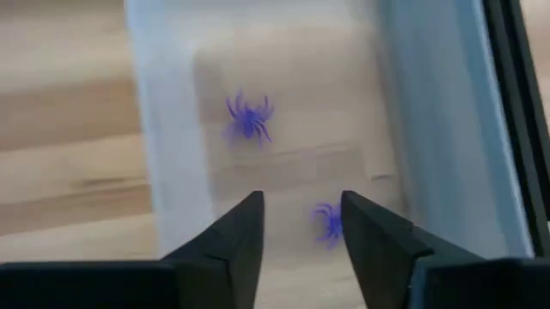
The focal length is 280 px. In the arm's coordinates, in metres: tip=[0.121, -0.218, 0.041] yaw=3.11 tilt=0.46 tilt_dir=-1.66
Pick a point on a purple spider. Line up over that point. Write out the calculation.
Purple spider: at (325, 209)
Going straight down, the gripper lands at: (297, 195)
Error right in the image ≈ 0.016 m
Error up in the image ≈ -0.007 m
Image right, in the arm's axes = (cos(yaw), sin(yaw)) = (cos(3.11), sin(3.11)) = (-1.000, 0.032)
Image up, in the arm's axes = (-sin(yaw), cos(yaw)) = (-0.032, -1.000)
Move = error right × image right + error up × image up = 0.016 × (-1.000, 0.032) + (-0.007) × (-0.032, -1.000) = (-0.016, 0.008) m
New position = tip + move = (0.121, -0.218) + (-0.016, 0.008) = (0.105, -0.210) m
Distance to move = √((-0.016)² + 0.008²) = 0.018 m
Lined up to begin with (within 0.02 m)? 0.018 < 0.02, so yes
